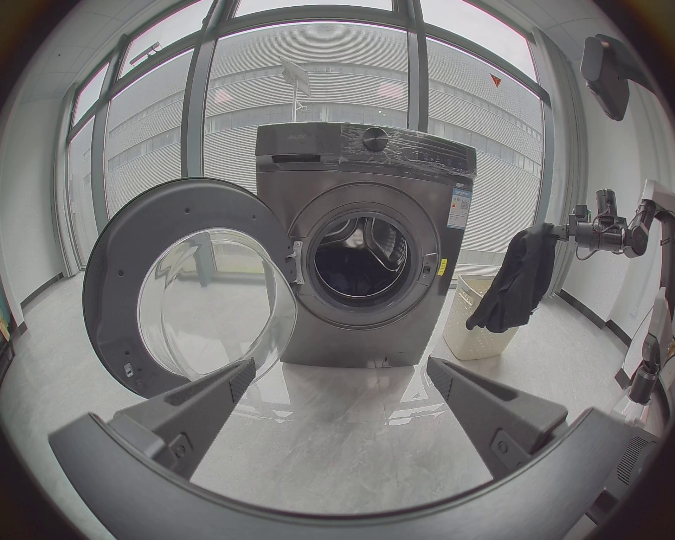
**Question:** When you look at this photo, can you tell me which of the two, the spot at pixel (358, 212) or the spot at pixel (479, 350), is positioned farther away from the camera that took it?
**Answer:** The spot at pixel (479, 350)

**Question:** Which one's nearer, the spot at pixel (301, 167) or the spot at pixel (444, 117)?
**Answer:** The spot at pixel (301, 167)

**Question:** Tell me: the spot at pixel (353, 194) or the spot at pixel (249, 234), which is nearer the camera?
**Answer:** The spot at pixel (249, 234)

